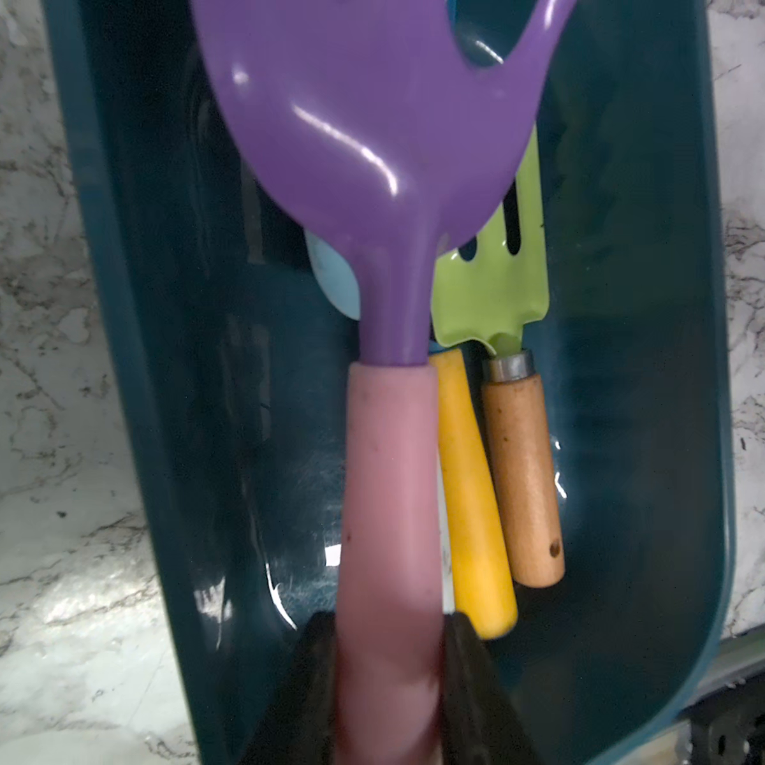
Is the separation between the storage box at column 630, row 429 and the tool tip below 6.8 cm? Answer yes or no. No.
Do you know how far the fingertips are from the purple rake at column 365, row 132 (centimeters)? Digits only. 9.3
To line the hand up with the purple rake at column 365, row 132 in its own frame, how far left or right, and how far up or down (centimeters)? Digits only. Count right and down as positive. (-0.2, -9.2)
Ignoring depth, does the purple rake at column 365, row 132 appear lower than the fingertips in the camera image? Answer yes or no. No.
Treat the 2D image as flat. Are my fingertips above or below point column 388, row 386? Below.
